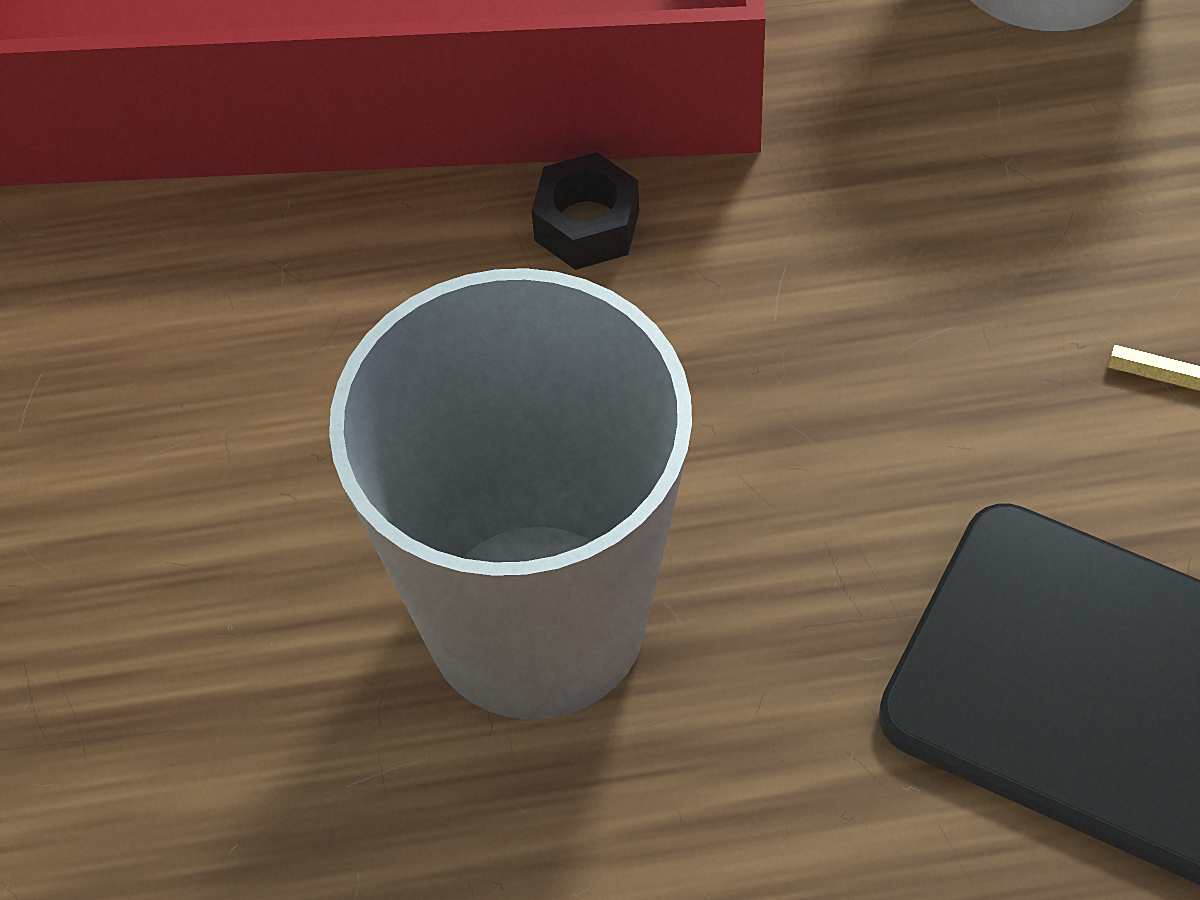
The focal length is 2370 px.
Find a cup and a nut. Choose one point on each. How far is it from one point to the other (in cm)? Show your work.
Cup: pixel (517, 473), depth ≈ 56.7 cm
Nut: pixel (585, 187), depth ≈ 63.6 cm
Difference in the image plane ≈ 7.8 cm
Depth difference = 63.6 - 56.7 = 6.9 cm
Straight-line distance = sqrt(difference in the image plane^2 + depth difference^2) = sqrt(7.8^2 + 6.9^2) = 10.4 cm
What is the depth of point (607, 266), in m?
0.63
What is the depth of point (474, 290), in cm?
51.6
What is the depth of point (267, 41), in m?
0.60
